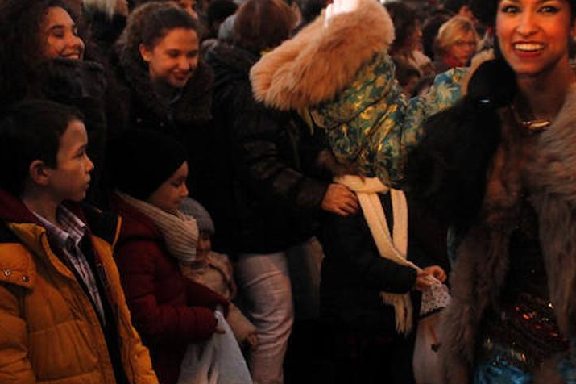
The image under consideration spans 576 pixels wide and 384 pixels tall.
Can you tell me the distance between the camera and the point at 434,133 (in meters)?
2.12

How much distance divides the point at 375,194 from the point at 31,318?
1827 mm

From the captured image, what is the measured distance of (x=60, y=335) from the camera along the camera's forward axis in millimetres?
2459

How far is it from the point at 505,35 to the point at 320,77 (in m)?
0.52

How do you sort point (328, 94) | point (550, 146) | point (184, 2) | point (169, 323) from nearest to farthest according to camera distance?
point (550, 146), point (328, 94), point (169, 323), point (184, 2)

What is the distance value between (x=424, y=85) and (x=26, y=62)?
266cm

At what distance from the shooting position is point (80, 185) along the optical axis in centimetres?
261

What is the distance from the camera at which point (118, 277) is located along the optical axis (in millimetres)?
2757

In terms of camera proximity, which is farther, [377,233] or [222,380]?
[377,233]

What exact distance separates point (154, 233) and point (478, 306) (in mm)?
1441

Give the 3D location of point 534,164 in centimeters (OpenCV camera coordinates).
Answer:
(61, -7, 198)

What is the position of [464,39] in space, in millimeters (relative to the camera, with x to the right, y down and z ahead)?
(1288, -1112, 5835)

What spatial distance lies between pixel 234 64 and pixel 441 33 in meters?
2.34

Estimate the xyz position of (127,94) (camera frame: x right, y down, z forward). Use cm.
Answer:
(-71, -43, 356)

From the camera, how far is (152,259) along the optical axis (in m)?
3.11

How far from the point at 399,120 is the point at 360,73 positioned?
0.18m

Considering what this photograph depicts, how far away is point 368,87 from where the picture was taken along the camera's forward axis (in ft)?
7.57

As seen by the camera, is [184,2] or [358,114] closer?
[358,114]

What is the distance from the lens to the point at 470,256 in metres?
2.18

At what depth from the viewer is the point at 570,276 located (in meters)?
1.87

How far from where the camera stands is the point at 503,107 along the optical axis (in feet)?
7.17

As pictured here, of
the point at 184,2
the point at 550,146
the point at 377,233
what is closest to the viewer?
the point at 550,146

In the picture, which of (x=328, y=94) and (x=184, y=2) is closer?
(x=328, y=94)
